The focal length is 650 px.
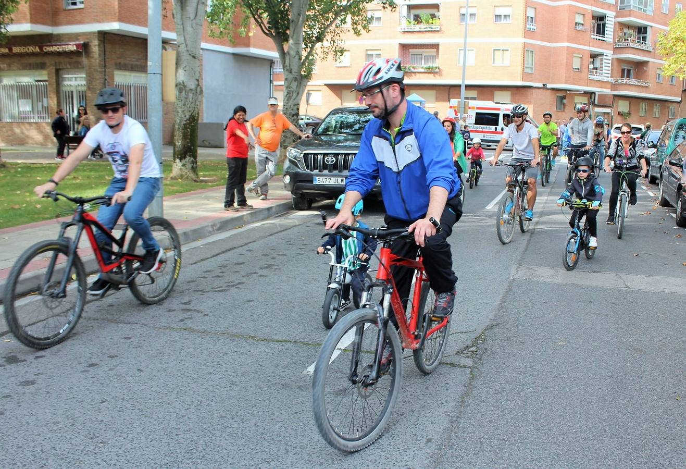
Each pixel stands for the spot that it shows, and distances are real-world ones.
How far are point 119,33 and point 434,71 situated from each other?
31638 mm

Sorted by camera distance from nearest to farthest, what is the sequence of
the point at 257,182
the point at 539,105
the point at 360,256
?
the point at 360,256, the point at 257,182, the point at 539,105

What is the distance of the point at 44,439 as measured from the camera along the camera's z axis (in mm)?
3473

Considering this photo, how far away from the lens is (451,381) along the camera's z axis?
434 cm

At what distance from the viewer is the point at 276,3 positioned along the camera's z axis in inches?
846

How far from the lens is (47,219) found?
967 centimetres

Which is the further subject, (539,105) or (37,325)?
(539,105)

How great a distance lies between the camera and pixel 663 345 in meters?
5.16

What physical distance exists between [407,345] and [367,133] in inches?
49.5

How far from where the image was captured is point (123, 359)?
4.66 m

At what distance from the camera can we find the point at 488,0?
164ft

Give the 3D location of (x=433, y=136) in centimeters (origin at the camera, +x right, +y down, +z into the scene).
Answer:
(49, -53, 353)

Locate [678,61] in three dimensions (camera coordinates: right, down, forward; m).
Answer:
(17.76, -9.14, 34.34)

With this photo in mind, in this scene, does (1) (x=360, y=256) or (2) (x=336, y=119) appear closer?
(1) (x=360, y=256)

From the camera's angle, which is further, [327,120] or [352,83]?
[352,83]

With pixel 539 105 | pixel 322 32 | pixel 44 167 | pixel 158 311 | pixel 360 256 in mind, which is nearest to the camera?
pixel 360 256

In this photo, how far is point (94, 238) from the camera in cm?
528

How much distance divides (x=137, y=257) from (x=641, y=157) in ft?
26.3

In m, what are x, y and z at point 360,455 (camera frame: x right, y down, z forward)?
(0.09, 1.14, 3.33)

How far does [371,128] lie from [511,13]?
50601 millimetres

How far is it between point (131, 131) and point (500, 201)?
18.7 feet

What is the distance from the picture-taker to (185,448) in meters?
3.38

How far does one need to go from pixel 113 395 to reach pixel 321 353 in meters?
1.76
